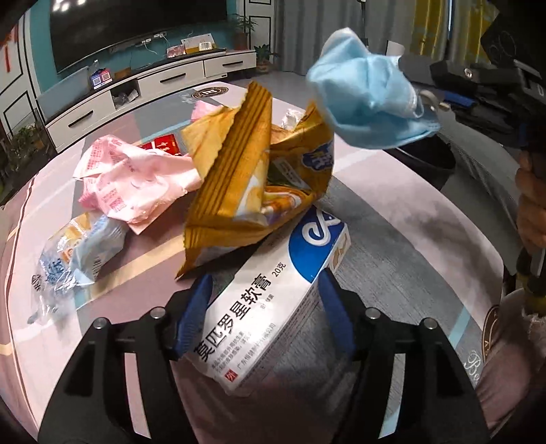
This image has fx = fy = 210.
Prompt: Tell me how far into the scene the spot at pixel [143, 296] sits, measured from the camera.
Response: The z-distance from the camera to the spot at pixel [143, 296] is 12.4 cm.

Prompt: Which lies at a shorter distance from the camera: the spot at pixel [320, 236] or the spot at pixel [241, 142]?
Response: Looking at the spot at pixel [320, 236] and the spot at pixel [241, 142], the camera sits closer to the spot at pixel [241, 142].

Prompt: I'd like to know the distance between the spot at pixel [241, 142] and the spot at pixel [180, 174].
Response: A straight line from the spot at pixel [241, 142] to the spot at pixel [180, 174] would be 8.3 cm long.

Prompt: please estimate depth for the spot at pixel [253, 262]
Response: In camera coordinates, the spot at pixel [253, 262] has a depth of 12.2 cm.

